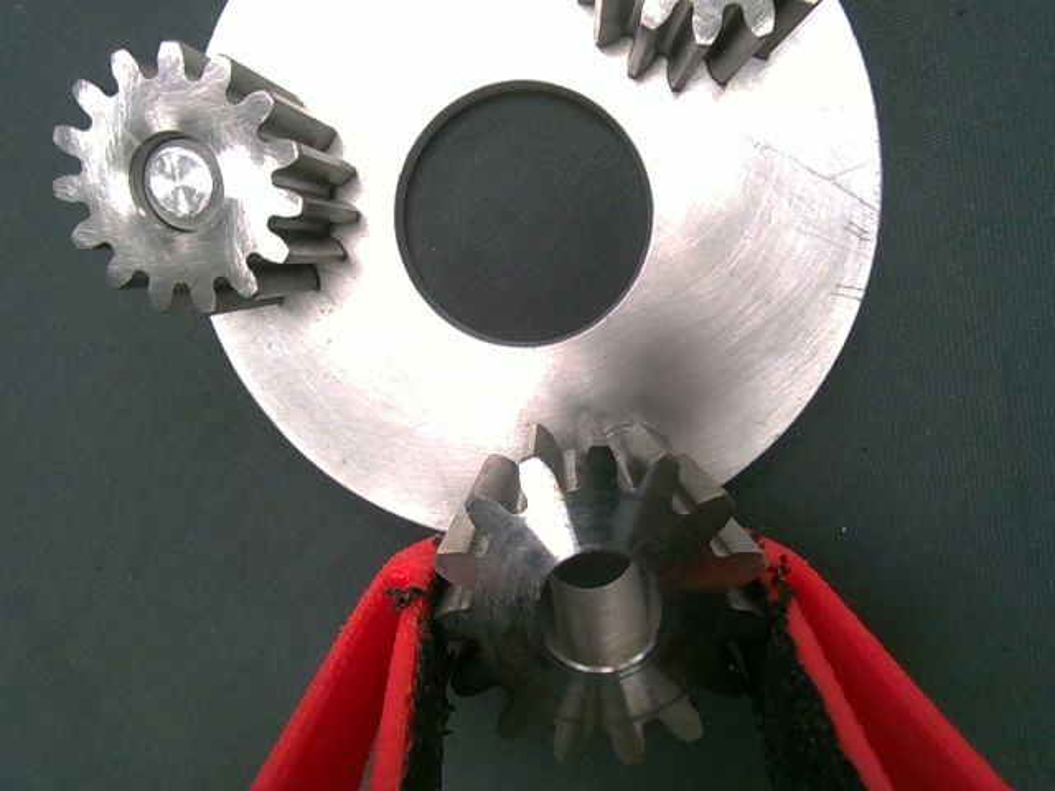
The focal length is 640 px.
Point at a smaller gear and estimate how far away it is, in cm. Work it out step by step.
Position in the image: (206, 180)
Opposite edges: (149, 295), (256, 74)
Apparent span = √((256 − 149)² + (295 − 74)²) = 246 px
True span ≈ 4.0 cm
Distance from the camera = focal length × true span / apparent span = 640 × 4.0 / 246 = 10.4 cm
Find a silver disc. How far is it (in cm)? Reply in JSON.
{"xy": [727, 330], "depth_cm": 12.7}
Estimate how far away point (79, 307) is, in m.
0.141
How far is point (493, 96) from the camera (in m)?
0.125
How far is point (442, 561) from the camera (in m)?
0.076
